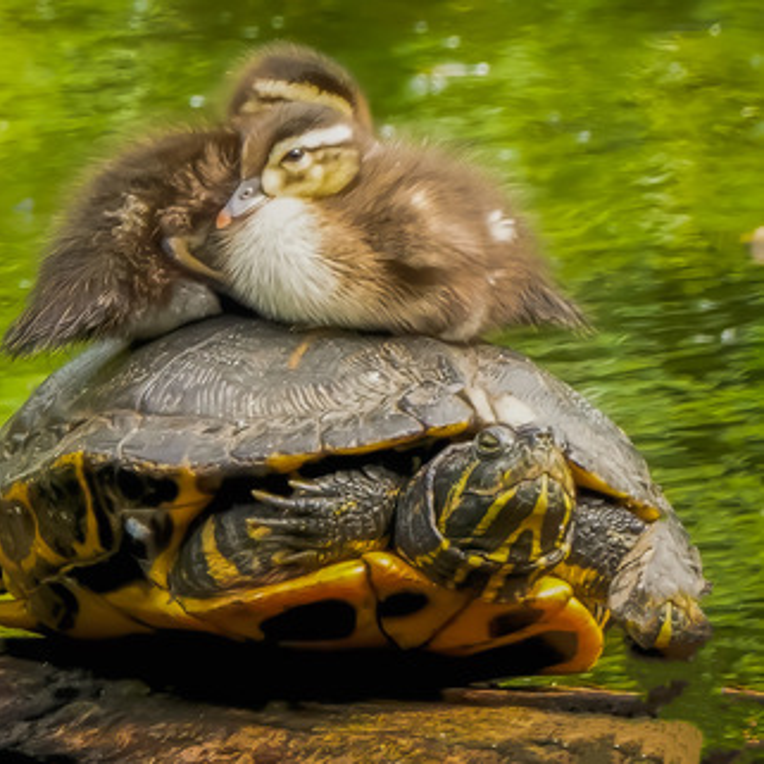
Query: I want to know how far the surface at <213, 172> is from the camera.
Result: It's 0.707 m away.
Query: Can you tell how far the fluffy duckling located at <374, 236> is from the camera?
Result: 0.677 m, roughly.
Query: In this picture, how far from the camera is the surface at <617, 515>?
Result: Depth: 0.675 m.
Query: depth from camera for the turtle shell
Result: 0.660 m, roughly.
